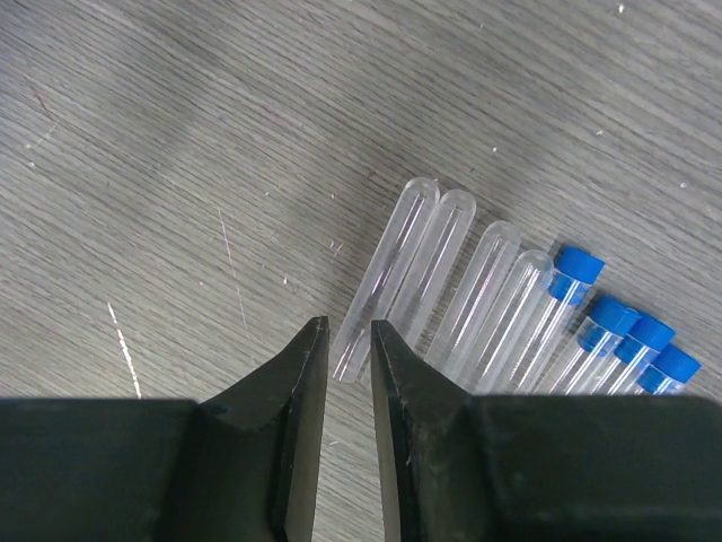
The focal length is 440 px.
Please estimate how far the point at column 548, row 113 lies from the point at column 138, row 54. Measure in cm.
Straight line: 13.9 cm.

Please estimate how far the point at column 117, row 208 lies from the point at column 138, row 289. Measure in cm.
Straight line: 3.2 cm.

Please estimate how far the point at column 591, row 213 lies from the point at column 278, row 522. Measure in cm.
Straight line: 13.2 cm.

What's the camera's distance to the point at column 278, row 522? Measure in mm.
74 mm, roughly.

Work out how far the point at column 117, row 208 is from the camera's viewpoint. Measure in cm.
Close to 16.5 cm.

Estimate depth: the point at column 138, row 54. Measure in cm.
It's about 15.0 cm away.

